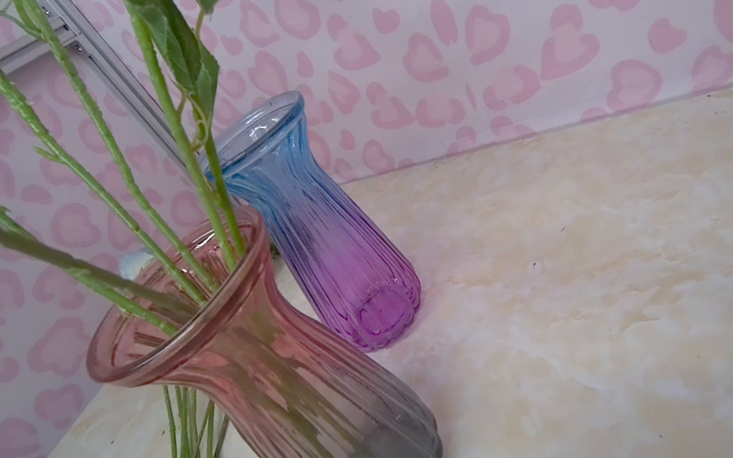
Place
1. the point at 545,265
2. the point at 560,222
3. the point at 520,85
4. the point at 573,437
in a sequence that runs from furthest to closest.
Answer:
the point at 520,85
the point at 560,222
the point at 545,265
the point at 573,437

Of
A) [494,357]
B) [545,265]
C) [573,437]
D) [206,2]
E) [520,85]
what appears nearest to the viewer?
[206,2]

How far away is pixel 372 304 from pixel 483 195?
0.203 metres

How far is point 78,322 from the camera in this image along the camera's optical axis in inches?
29.21

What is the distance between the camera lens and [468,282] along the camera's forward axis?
41.3 centimetres

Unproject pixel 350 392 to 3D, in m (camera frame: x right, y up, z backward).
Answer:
(-0.009, -0.090, -0.245)

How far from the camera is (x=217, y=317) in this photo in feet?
0.578

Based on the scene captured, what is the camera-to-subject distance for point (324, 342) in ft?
0.804

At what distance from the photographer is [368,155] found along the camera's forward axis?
717mm

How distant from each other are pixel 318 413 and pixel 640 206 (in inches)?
12.95

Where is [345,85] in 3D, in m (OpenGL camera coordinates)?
(-0.027, 0.200, -0.650)

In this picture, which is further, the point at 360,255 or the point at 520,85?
the point at 520,85

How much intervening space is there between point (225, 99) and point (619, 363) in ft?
2.349

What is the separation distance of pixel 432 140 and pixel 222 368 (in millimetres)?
516

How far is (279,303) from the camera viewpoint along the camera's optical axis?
8.67 inches

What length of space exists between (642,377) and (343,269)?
0.242 metres

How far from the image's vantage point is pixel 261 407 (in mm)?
217

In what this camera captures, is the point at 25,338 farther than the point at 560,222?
Yes

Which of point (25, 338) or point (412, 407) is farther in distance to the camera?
point (25, 338)

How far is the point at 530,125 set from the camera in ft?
1.847

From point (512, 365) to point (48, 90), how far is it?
0.832 metres

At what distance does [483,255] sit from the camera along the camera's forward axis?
429 millimetres

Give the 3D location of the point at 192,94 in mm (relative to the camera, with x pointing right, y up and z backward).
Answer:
(-75, 54, -195)
